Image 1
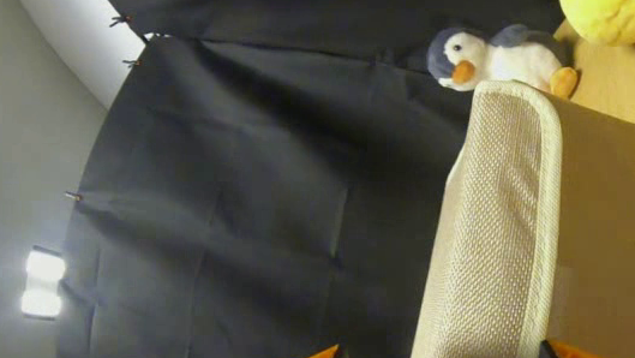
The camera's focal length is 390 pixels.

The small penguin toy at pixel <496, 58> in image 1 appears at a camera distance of 0.473 metres.
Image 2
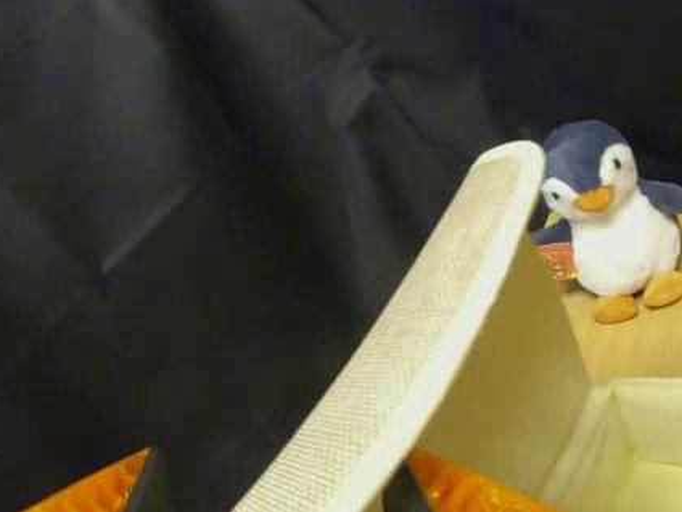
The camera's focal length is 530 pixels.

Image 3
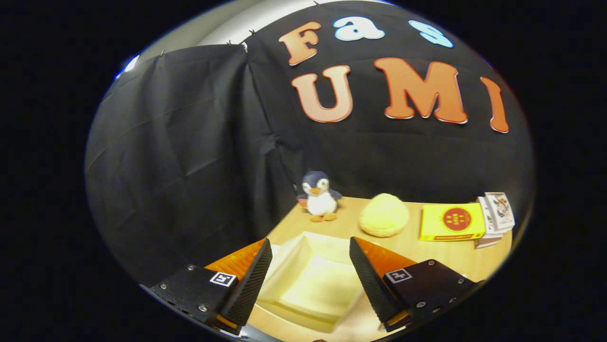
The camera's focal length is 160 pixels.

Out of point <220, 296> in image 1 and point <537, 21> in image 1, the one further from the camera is point <220, 296> in image 1.
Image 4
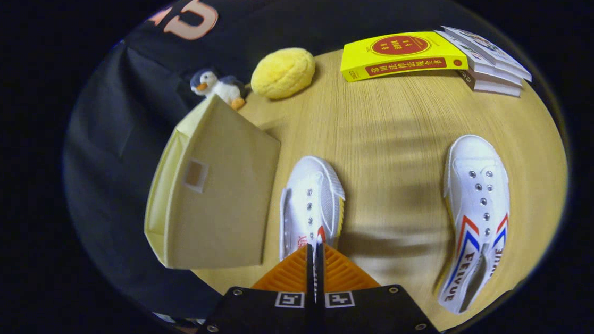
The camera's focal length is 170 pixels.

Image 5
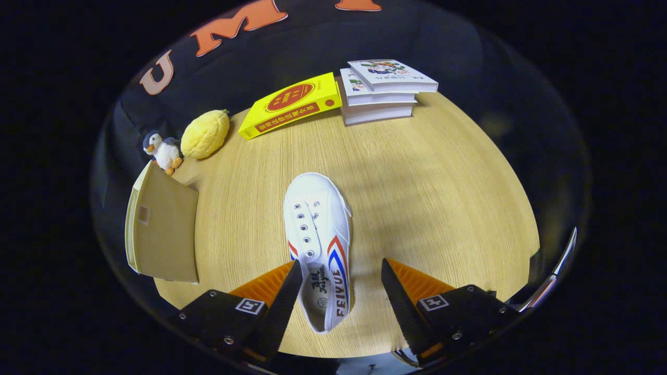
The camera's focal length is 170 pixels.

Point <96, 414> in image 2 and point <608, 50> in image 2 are 0.920 metres apart.
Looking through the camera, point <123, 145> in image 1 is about 1.240 metres away.
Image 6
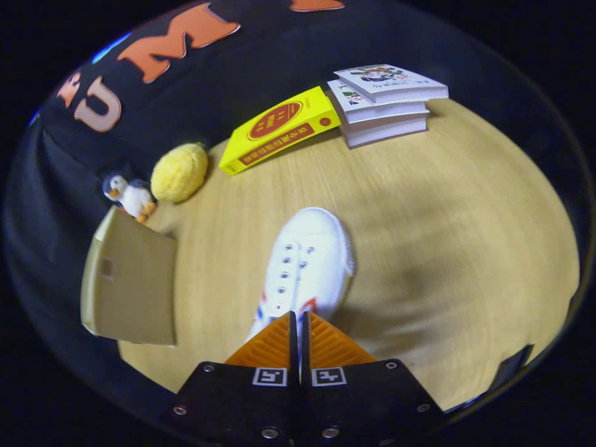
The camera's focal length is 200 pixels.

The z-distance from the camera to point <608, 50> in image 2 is 0.586 metres.
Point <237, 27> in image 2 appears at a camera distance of 0.775 metres.
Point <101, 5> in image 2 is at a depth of 0.689 metres.
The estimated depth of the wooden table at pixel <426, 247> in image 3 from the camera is 0.349 metres.
